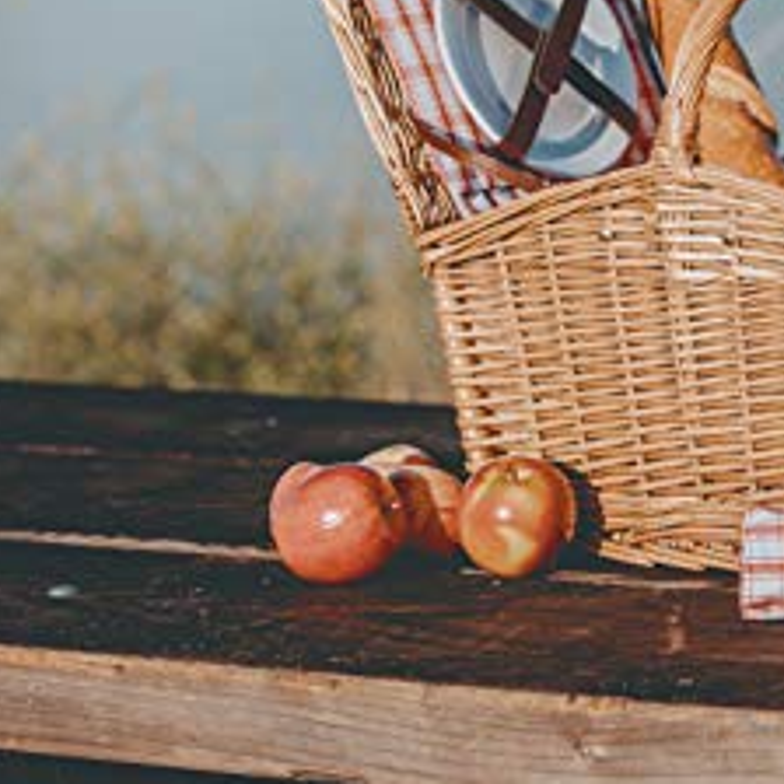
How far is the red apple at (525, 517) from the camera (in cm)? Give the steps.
Edge pixels: (517, 455), (517, 578)
True span ≈ 7.2 cm
Apparent span = 578 - 455 = 123 px
Focal length ≈ 4110 px
Depth = focal length · true span / apparent span = 4110 · 7.2 / 123 = 240.6 cm
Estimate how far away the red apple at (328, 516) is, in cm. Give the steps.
Edge pixels: (268, 523), (404, 523)
True span ≈ 8.0 cm
Apparent span = 404 - 268 = 136 px
Depth = focal length · true span / apparent span = 4110 · 8.0 / 136 = 241.8 cm
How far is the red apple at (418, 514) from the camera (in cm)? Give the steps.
Edge pixels: (422, 465), (422, 551)
True span ≈ 5.2 cm
Apparent span = 551 - 465 = 86 px
Depth = focal length · true span / apparent span = 4110 · 5.2 / 86 = 248.5 cm
